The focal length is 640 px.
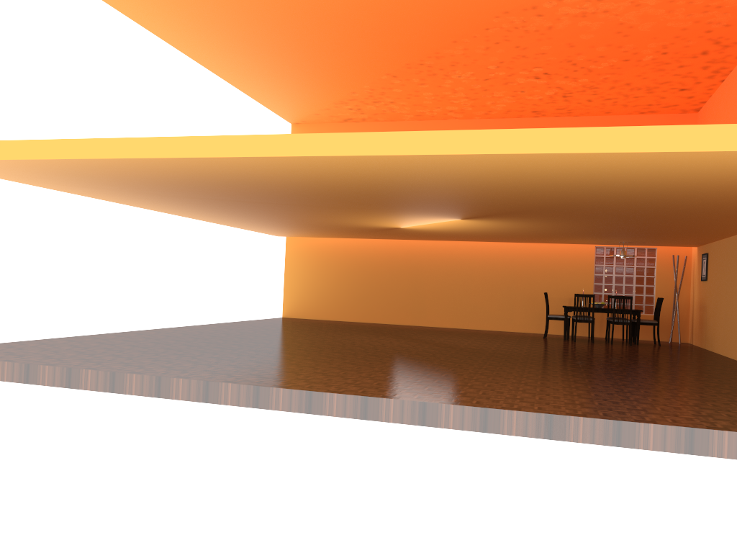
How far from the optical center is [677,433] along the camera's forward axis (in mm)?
3969

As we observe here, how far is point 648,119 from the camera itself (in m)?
11.9

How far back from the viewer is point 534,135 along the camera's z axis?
425cm

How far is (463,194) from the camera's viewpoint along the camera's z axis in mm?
6252

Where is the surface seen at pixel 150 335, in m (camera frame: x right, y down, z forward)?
(-2.85, 0.77, 8.37)

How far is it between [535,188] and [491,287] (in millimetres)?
7051

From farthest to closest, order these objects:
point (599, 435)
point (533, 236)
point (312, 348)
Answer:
point (533, 236) → point (312, 348) → point (599, 435)

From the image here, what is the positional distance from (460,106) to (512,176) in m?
7.20

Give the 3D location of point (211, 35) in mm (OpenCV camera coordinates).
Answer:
(-2204, -3389, 8985)

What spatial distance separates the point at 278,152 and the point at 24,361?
9.47ft

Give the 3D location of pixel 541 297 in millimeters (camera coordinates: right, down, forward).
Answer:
(3340, 410, 12315)

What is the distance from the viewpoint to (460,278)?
41.8 ft

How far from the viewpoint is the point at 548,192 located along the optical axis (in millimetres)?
5874

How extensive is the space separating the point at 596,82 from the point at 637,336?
13.7 ft

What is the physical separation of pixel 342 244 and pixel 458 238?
2764 mm

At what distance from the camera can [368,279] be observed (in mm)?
13281

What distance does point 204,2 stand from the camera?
7.92 metres

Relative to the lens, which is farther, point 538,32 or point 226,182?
point 538,32

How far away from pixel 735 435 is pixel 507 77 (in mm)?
7531

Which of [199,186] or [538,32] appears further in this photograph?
[538,32]

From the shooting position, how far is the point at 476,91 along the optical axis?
1095 centimetres

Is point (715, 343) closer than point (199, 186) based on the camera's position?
No

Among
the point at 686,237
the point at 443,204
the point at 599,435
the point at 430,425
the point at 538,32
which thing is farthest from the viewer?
the point at 686,237
